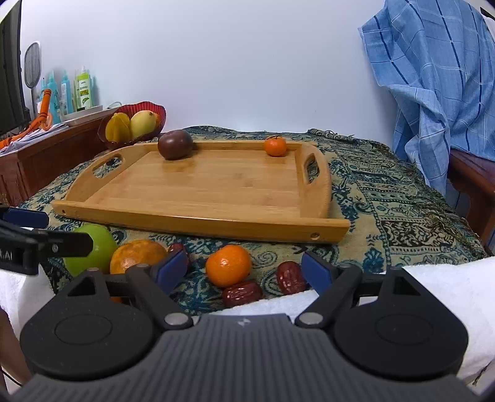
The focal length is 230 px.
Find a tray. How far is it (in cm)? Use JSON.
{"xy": [231, 190], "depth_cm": 29.0}
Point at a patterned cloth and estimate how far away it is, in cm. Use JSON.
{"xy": [402, 222], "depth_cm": 23.0}
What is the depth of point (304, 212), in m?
0.234
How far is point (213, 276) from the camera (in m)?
0.165
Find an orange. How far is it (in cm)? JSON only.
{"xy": [229, 265], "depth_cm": 16.5}
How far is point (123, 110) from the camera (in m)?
0.658
